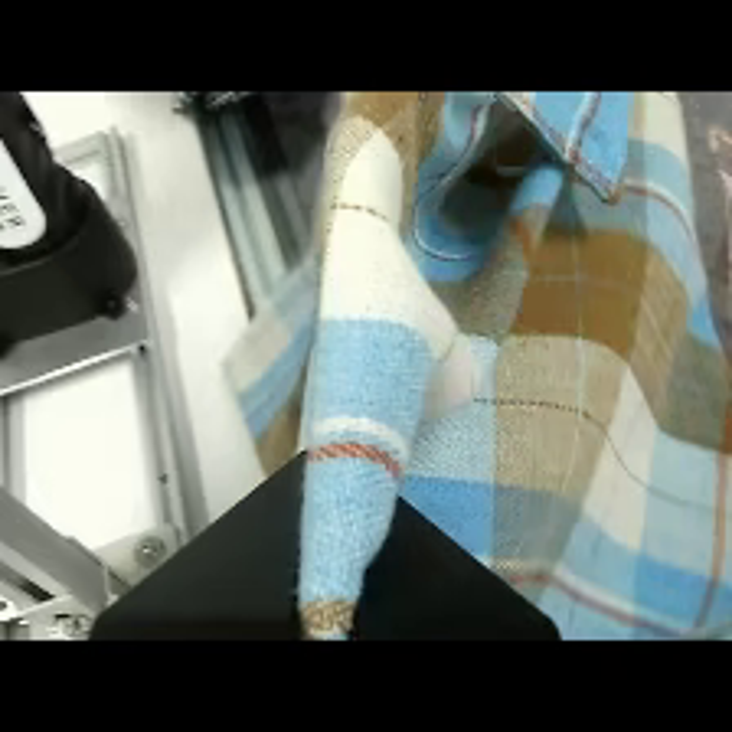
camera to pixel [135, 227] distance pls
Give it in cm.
About 68.4 centimeters
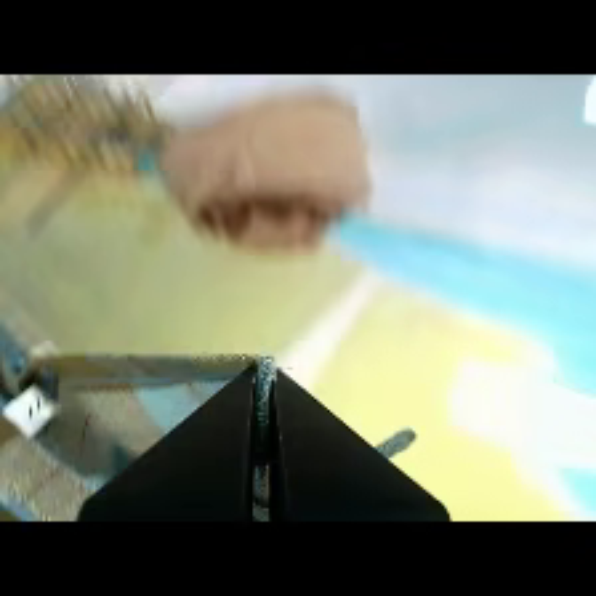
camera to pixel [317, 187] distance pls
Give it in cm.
About 81.7 centimeters
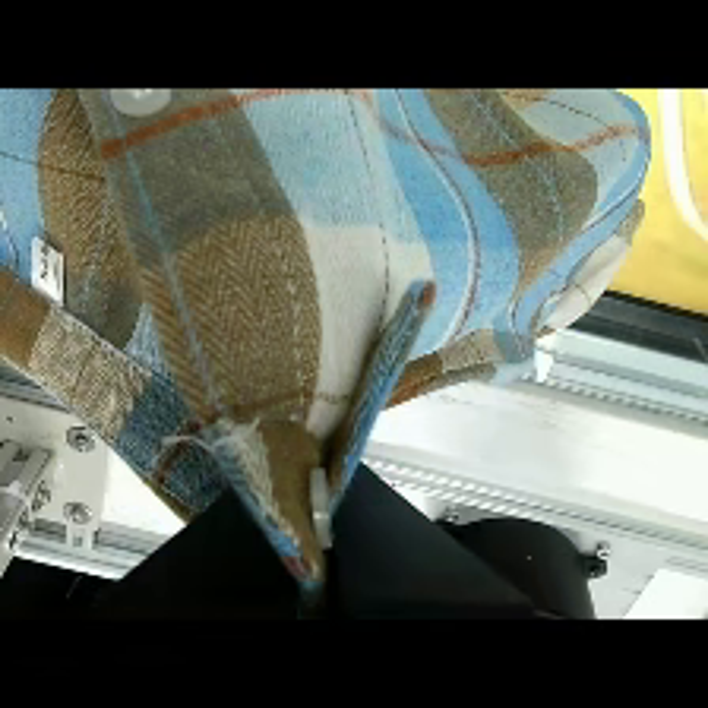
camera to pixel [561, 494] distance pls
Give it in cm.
About 46.8 centimeters
